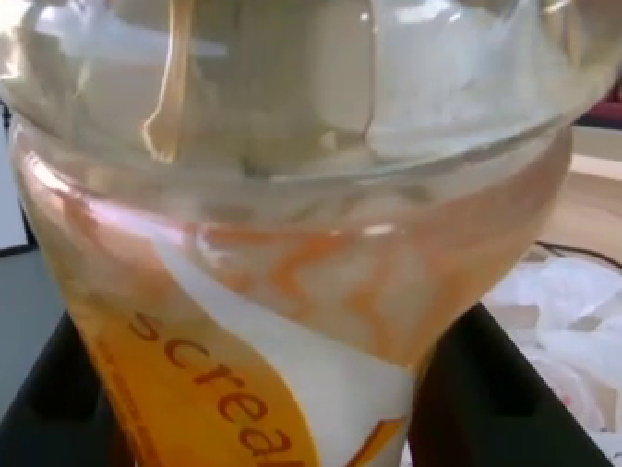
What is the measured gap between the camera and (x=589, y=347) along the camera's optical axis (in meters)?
0.505

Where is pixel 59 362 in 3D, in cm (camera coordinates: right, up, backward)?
(-3.7, -1.9, -8.5)

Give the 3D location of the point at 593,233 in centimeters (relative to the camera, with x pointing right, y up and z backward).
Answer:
(35.9, -0.2, -83.7)

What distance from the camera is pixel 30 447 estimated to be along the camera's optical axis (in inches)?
2.78

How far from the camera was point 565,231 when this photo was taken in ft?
2.852

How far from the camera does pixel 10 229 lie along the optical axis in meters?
3.319

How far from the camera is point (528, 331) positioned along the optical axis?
0.607 metres

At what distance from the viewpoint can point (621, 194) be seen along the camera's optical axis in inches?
30.99

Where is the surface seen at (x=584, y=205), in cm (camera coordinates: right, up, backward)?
(34.7, 3.4, -83.6)

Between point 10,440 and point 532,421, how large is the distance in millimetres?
67

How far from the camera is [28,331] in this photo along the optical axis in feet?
8.087

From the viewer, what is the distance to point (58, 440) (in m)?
0.072

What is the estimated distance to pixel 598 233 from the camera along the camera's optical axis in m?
0.829
